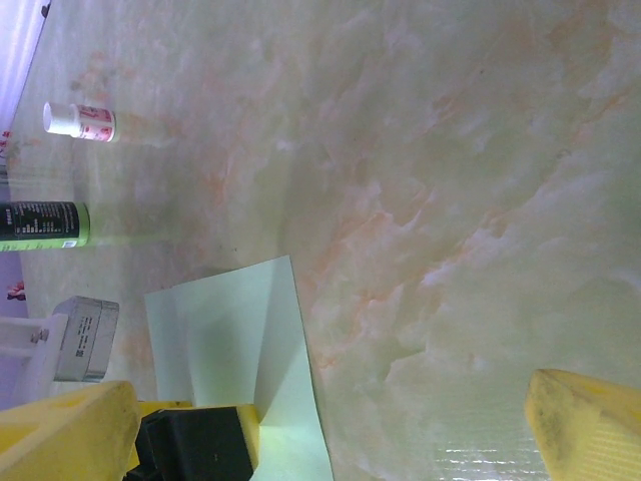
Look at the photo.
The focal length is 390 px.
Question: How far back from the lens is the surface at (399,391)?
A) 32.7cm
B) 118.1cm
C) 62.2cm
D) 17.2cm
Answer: D)

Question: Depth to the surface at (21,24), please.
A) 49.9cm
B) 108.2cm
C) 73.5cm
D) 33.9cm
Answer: A)

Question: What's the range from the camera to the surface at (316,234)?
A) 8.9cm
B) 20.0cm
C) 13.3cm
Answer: B)

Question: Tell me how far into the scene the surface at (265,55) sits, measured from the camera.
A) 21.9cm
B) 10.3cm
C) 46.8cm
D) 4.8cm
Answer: A)

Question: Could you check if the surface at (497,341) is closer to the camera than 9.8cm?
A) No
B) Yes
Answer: A)

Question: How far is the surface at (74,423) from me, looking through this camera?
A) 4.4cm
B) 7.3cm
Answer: B)

